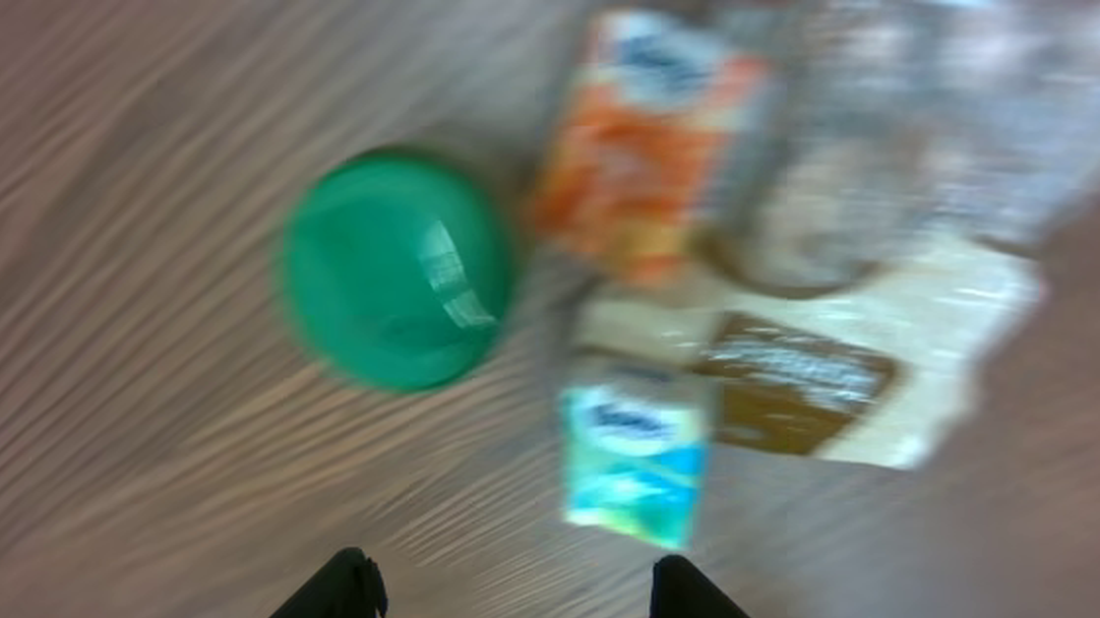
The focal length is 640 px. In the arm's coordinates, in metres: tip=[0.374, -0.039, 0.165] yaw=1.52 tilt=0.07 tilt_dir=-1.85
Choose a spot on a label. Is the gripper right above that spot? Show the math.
Label: pixel (803, 382)
Spot straight below the gripper: (560, 266)
Offset right in the picture ≈ 0.090 m
Offset up in the picture ≈ -0.032 m
Picture right, in the arm's axes = (cos(yaw), sin(yaw)) = (cos(1.52), sin(1.52)) = (0.051, 0.999)
Picture up, in the arm's axes = (-sin(yaw), cos(yaw)) = (-0.999, 0.051)
Move = offset right × picture right + offset up × picture up = 0.090 × (0.051, 0.999) + (-0.032) × (-0.999, 0.051) = (0.037, 0.088) m
New position = tip + move = (0.374, -0.039) + (0.037, 0.088) = (0.411, 0.049) m
Length of the move = √(0.037² + 0.088²) = 0.095 m
Lined up (within 0.02 m)? 0.095 ≥ 0.02, so no
